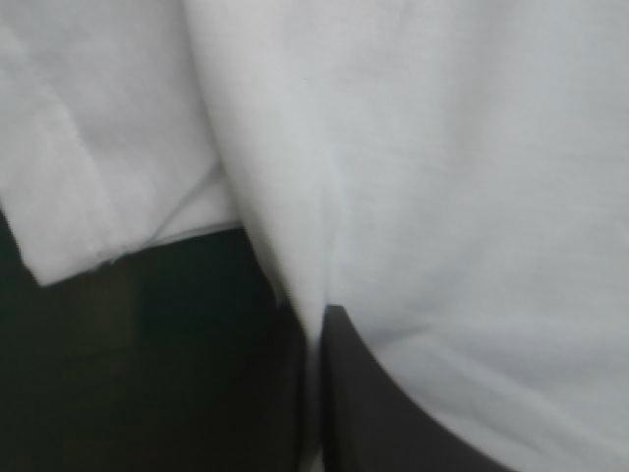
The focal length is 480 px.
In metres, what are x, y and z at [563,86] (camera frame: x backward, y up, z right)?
(-0.116, 0.030, 0.060)

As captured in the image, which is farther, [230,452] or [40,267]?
[40,267]

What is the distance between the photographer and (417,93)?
0.116m

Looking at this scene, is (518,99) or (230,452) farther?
(518,99)

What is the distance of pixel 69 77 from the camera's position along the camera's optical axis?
0.114 m

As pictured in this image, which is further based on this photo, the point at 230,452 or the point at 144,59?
the point at 144,59

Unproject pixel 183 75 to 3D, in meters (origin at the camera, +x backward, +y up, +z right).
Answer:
(-0.113, 0.032, -0.029)

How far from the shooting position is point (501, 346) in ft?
0.400

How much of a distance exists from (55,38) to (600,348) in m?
0.150

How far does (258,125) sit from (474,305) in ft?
0.224

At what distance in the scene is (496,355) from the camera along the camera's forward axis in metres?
0.123

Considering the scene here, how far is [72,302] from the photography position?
0.120 m

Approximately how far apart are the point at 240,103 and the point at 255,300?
0.155 ft

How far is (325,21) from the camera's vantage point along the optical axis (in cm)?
11.2

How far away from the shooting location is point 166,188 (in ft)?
0.375

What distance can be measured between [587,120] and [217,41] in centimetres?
8.9

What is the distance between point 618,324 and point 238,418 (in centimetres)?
10.0

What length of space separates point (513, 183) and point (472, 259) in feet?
0.068

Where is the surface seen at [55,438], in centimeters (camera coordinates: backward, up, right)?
(-12.5, -5.7, -6.5)

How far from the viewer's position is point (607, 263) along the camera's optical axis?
4.74 inches

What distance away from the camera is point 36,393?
123 mm
